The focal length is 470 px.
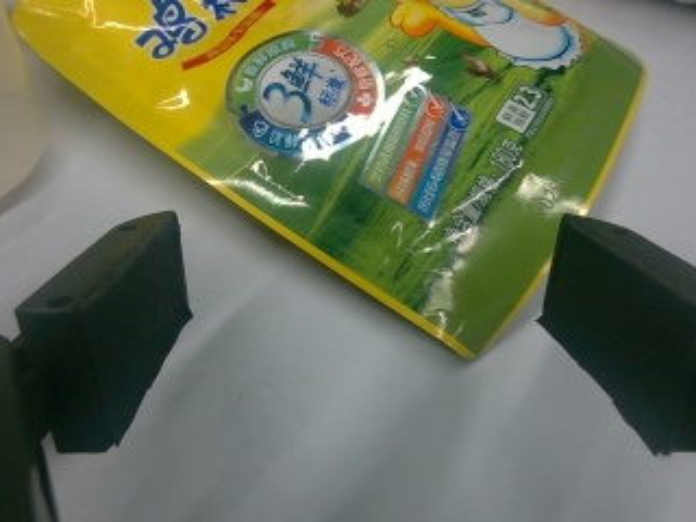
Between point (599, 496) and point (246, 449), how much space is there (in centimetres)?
8.0

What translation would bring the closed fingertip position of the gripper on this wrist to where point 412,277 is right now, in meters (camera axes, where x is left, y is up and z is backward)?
(-0.008, 0.002, -0.003)

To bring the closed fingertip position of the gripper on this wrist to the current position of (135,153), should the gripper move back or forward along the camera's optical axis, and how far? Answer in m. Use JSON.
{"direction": "forward", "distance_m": 0.022}

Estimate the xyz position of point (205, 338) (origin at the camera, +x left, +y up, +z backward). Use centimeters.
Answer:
(3.4, -1.8, -11.0)

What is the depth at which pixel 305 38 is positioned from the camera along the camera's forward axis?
143 mm

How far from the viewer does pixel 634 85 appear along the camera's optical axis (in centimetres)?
16.3

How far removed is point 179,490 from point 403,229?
7.6cm

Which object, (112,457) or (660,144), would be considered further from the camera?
(660,144)

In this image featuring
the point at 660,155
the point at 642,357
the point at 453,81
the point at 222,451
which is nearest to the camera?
the point at 642,357

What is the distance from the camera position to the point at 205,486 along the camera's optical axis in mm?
95

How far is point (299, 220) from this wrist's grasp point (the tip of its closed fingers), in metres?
0.027

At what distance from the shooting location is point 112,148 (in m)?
0.134

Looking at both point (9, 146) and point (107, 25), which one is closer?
point (9, 146)

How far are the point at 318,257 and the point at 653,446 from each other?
7.6 cm

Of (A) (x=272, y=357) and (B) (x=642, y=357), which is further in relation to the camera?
(A) (x=272, y=357)

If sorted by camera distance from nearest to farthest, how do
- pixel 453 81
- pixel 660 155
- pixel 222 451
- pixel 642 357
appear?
pixel 642 357 → pixel 222 451 → pixel 453 81 → pixel 660 155

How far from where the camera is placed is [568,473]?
0.109 metres

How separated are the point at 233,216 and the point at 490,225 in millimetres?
68

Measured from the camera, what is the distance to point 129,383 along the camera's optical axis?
74 millimetres

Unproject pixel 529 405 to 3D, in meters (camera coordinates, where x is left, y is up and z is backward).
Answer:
(-0.044, -0.035, -0.115)

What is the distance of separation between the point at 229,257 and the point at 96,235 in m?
0.034

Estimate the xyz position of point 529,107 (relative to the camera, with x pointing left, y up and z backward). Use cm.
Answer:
(-5.3, 4.5, -13.8)

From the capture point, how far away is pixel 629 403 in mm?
79

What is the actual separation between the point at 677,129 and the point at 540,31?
7.4 centimetres

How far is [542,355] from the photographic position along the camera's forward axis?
4.85 inches

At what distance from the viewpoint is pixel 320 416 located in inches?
4.16

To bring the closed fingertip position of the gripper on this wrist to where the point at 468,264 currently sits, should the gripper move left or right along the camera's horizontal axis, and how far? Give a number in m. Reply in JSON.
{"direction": "right", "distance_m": 0.022}
